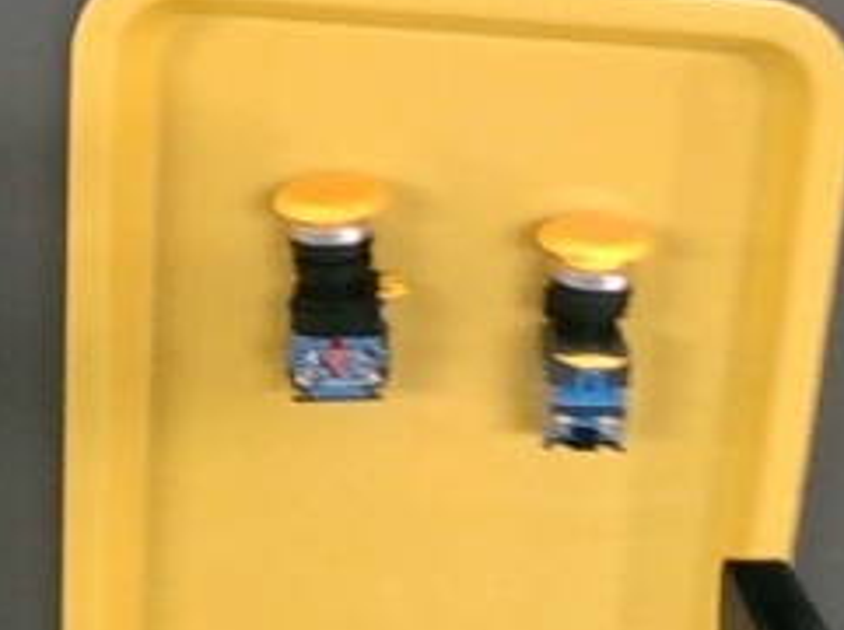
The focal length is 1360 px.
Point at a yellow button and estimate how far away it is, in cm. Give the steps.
Position in the image: (323, 197)
Endpoints: (274, 199), (386, 199)
Span in the image = 386 - 274 = 112 px
Actual span ≈ 4.0 cm
Distance = focal length * actual span / span in the image = 1360 * 4.0 / 112 = 48.6 cm
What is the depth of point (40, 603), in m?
0.539
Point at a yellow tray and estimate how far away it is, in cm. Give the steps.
Position in the image: (386, 614)
Endpoints: (68, 379), (809, 432)
Span in the image = sqrt((809 - 68)^2 + (432 - 379)^2) = 743 px
Actual span ≈ 26.9 cm
Distance = focal length * actual span / span in the image = 1360 * 26.9 / 743 = 49.2 cm
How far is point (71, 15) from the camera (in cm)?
48.7
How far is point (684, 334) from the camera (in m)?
0.508
